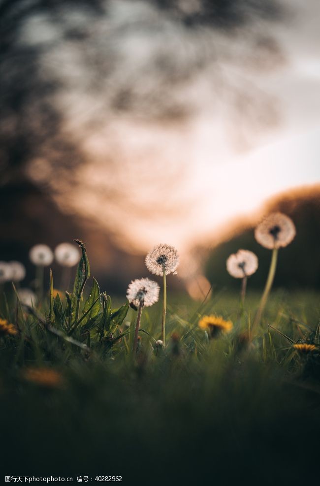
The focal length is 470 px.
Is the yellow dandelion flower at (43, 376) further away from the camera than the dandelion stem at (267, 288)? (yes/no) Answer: No
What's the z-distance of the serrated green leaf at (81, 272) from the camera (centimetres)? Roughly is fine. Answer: 61
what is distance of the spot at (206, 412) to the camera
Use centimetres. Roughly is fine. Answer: 41
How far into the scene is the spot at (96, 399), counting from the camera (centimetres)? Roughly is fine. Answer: 42
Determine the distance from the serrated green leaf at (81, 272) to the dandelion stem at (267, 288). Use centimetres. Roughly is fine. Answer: 24
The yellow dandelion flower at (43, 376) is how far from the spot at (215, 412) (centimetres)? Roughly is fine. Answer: 16
